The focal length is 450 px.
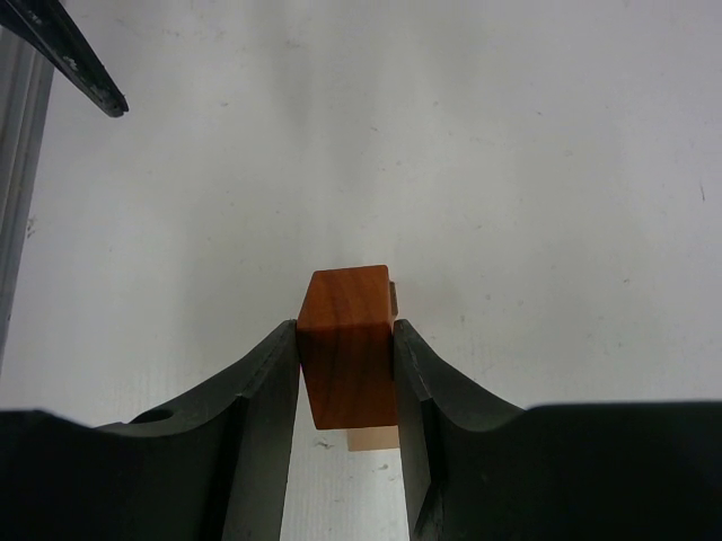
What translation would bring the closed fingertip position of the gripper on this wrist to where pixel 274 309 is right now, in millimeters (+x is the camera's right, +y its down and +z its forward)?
(-46, 1, 108)

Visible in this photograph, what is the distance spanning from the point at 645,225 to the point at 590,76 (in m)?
0.110

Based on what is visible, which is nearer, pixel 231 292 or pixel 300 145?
pixel 231 292

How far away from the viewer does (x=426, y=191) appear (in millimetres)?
277

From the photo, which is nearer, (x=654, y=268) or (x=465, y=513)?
(x=465, y=513)

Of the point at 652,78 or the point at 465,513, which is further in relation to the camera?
the point at 652,78

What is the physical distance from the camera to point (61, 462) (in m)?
0.037

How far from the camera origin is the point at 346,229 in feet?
0.885

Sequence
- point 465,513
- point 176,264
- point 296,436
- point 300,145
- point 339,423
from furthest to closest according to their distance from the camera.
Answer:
point 300,145 > point 176,264 > point 296,436 > point 339,423 > point 465,513

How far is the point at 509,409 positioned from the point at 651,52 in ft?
1.106

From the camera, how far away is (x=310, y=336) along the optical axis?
0.136 m

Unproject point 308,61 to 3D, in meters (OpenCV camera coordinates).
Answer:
(-0.037, -0.143, 0.299)

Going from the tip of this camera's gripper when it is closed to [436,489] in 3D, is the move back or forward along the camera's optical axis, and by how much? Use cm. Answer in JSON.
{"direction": "back", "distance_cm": 8.3}

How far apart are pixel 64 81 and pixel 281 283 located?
205 millimetres

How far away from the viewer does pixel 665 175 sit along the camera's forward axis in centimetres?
28.2

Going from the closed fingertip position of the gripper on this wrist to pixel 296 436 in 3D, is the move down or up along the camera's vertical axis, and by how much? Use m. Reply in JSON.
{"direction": "down", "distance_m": 0.069}

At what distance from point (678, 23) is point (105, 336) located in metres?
0.429

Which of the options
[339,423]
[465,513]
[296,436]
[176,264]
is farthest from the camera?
[176,264]

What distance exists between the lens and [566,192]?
278mm

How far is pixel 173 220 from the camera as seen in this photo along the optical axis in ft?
0.885

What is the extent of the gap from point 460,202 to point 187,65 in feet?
0.667

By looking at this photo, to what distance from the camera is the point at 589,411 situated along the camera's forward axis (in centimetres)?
3.4

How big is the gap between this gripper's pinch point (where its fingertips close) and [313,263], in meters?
0.120

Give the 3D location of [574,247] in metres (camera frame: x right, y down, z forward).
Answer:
(0.128, -0.016, 0.269)

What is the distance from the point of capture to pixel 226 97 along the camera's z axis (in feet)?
0.956

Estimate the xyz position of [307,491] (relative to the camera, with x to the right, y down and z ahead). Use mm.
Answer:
(-29, 115, 233)

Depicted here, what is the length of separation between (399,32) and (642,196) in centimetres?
19.3
